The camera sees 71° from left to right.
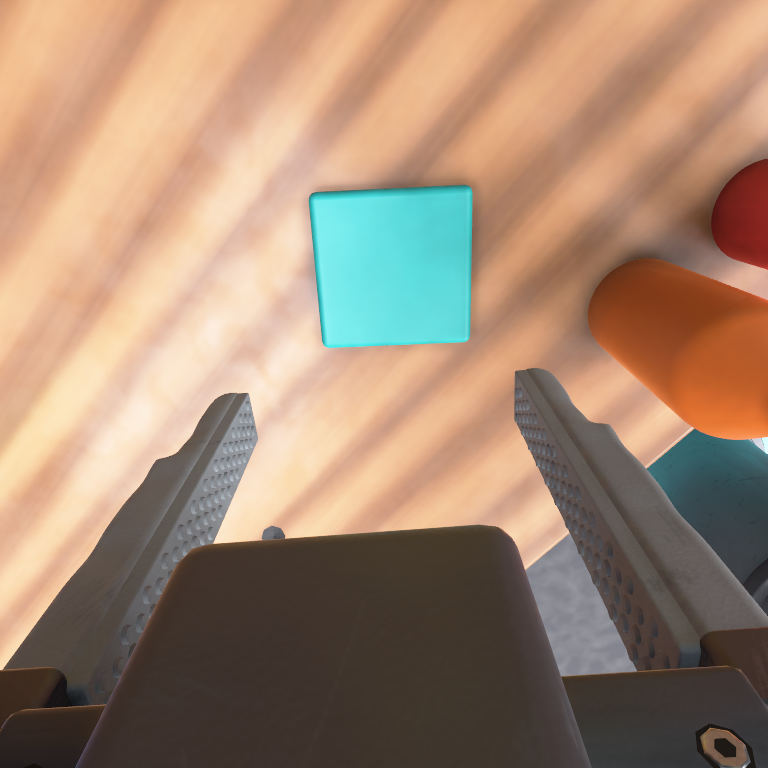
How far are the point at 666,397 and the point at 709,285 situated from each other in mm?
56

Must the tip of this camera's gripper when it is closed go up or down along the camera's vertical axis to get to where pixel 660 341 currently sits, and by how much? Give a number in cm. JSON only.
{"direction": "up", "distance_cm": 2.5}

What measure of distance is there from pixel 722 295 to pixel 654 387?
4.8 cm

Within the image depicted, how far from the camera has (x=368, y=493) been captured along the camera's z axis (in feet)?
1.238

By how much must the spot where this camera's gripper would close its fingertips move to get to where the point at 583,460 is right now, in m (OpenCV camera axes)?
(0.043, 0.010, -0.053)

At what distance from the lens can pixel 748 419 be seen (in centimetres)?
20.4

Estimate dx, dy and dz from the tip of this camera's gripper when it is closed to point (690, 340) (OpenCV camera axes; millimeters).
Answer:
(125, -24, 51)

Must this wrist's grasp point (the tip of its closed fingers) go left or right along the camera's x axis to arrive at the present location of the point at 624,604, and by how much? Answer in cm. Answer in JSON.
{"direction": "right", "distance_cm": 4.0}

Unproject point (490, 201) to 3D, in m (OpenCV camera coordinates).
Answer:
(0.059, -0.102, 0.301)

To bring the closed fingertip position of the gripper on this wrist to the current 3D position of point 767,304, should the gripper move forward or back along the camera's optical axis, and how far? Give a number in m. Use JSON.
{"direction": "forward", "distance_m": 0.046}

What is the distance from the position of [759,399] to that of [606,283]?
0.126m

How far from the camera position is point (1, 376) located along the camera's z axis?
0.344 meters

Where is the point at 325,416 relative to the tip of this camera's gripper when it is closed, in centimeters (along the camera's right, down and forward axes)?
(-3.8, 1.5, 18.5)

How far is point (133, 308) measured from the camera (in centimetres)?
32.6

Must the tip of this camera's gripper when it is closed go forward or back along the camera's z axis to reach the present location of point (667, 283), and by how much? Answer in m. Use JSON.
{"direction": "forward", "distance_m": 0.093}

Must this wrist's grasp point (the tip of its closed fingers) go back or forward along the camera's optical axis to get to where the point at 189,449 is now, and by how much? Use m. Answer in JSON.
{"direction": "back", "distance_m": 0.035}

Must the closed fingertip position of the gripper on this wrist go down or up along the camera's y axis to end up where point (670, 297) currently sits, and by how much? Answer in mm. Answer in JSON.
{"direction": "up", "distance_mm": 47}

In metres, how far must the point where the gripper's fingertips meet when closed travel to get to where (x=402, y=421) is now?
0.188

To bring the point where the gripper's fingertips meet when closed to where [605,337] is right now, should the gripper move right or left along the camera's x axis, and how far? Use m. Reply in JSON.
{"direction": "right", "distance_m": 0.123}

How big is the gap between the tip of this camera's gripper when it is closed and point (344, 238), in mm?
160
